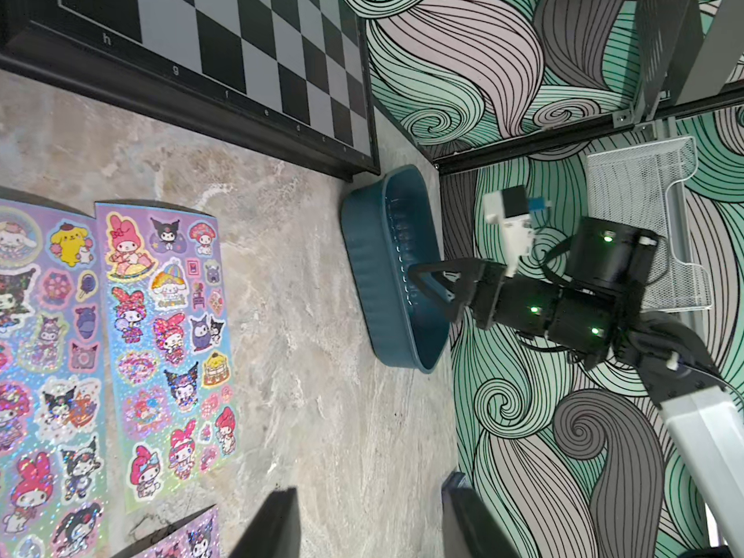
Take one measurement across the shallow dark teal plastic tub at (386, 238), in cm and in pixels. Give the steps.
Actual size ≈ 21.0 cm
Edges: (378, 181), (416, 368)
Apparent size = √((416 - 378)² + (368 - 181)²) = 191 px
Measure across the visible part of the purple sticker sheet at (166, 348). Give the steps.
Actual size ≈ 8.1 cm
Edges: (109, 354), (229, 342)
Apparent size = √((229 - 109)² + (354 - 342)²) = 121 px
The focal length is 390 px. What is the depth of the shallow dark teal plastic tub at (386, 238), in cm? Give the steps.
Distance from the camera = focal length × actual size / apparent size = 390 × 21.0 / 191 = 42.9 cm
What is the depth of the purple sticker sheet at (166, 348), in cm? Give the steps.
Distance from the camera = focal length × actual size / apparent size = 390 × 8.1 / 121 = 26.1 cm
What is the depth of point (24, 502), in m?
0.185
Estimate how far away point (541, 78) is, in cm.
63.6
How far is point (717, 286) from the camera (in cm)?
67.2
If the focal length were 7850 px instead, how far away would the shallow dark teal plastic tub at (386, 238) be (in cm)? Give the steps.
Distance from the camera = focal length × actual size / apparent size = 7850 × 21.0 / 191 = 863.1 cm
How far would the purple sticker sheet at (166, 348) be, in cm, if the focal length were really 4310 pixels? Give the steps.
Distance from the camera = focal length × actual size / apparent size = 4310 × 8.1 / 121 = 288.5 cm
